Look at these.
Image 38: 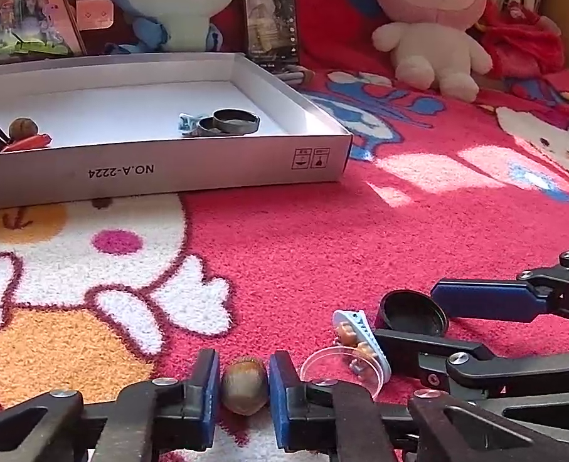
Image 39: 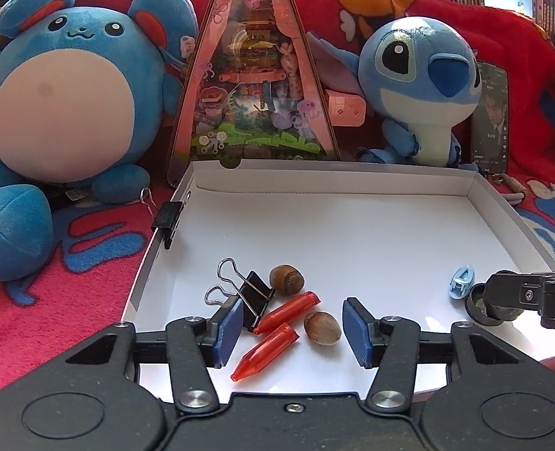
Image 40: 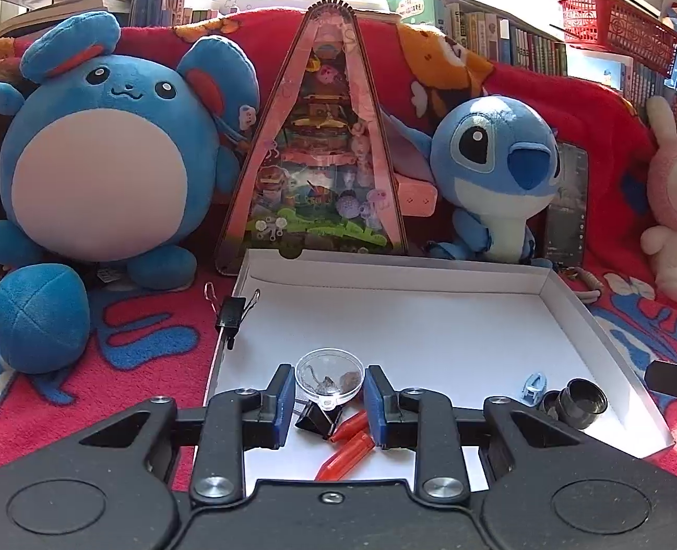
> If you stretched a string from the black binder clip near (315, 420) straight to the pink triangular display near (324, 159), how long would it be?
213 mm
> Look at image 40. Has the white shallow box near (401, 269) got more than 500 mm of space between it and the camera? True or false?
False
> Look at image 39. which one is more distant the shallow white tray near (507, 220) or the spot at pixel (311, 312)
The shallow white tray near (507, 220)
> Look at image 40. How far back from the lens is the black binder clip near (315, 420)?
207 mm
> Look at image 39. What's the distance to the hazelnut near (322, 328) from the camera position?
174 mm
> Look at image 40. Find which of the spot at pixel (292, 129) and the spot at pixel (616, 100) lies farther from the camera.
The spot at pixel (616, 100)
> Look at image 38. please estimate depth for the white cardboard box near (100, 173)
243 mm
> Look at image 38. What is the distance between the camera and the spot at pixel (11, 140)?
288 mm
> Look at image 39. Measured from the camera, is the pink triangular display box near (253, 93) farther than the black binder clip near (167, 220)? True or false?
True
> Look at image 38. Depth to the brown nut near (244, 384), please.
142 mm
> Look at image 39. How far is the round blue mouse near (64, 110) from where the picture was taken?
222 mm
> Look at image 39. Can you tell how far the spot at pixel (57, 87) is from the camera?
211 mm
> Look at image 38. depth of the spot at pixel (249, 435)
147 mm
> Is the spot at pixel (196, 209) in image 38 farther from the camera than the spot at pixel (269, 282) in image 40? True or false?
False
